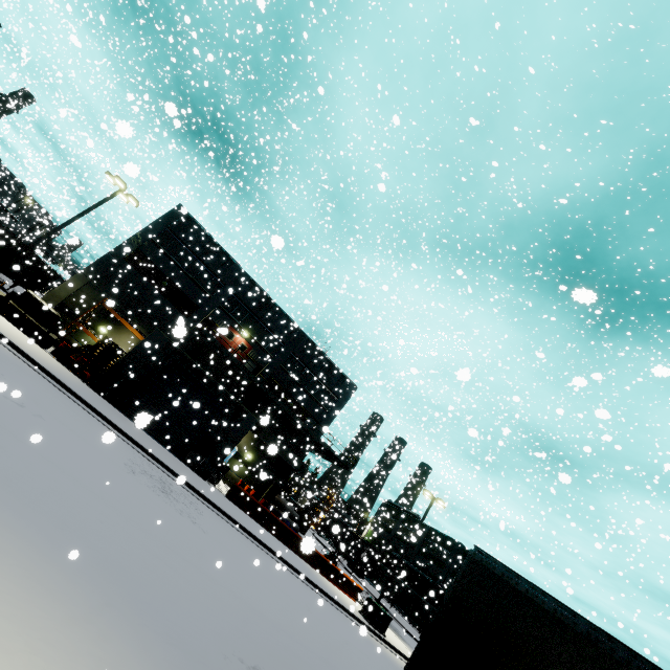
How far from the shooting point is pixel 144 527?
918 centimetres

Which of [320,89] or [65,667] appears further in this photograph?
[320,89]

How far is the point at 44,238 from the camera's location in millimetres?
19438

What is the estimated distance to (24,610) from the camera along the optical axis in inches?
166

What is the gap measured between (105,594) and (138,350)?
1750 cm

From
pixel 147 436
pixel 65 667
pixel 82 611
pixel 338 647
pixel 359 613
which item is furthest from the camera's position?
pixel 359 613

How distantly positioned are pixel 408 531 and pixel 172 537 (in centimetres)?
7384

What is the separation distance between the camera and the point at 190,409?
21953 millimetres

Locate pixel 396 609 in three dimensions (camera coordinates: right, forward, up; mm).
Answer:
(9238, 50531, -41451)

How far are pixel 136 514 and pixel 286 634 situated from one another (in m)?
5.77

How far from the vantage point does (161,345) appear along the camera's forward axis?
844 inches

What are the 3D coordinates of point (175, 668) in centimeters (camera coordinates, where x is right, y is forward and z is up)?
(-255, 536, -533)

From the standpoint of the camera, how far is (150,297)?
2869 cm

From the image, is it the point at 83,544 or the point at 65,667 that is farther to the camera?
the point at 83,544

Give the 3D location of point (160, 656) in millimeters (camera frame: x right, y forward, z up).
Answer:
(-2776, 5336, -5128)

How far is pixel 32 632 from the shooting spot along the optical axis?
4.06m

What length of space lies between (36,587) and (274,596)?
10226 mm

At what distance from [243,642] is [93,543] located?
4135 mm

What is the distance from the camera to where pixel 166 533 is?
9.96 metres

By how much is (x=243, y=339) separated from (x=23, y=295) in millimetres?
15831

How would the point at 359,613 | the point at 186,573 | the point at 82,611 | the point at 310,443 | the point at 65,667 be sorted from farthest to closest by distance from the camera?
the point at 310,443 → the point at 359,613 → the point at 186,573 → the point at 82,611 → the point at 65,667

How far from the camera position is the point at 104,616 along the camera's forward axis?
5.17m
